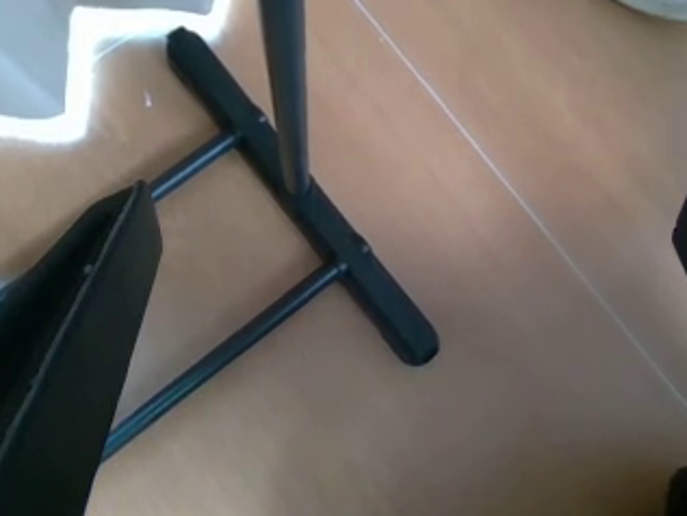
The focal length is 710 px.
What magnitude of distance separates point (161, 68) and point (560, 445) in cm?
54.9

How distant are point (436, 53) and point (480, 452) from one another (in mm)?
411

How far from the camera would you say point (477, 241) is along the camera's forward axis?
712 millimetres

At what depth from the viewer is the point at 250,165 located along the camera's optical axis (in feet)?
2.335

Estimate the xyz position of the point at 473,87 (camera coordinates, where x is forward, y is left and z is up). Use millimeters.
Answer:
(742, -138, 181)

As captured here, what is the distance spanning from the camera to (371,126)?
0.730m

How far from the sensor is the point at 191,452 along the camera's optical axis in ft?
2.198

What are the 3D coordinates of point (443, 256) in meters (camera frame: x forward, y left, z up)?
(0.708, -0.100, 0.002)

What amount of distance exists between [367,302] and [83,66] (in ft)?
1.231

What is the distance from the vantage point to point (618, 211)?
724 mm

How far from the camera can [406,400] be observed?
0.683m

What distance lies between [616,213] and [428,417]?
286mm

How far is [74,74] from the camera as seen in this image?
2.354 ft

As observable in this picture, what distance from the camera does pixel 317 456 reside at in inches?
26.46

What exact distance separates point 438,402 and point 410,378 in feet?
0.116

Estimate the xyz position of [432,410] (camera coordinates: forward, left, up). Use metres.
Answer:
(0.682, -0.086, -0.146)

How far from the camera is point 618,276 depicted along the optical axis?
0.712 meters

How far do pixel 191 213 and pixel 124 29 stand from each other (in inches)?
8.15
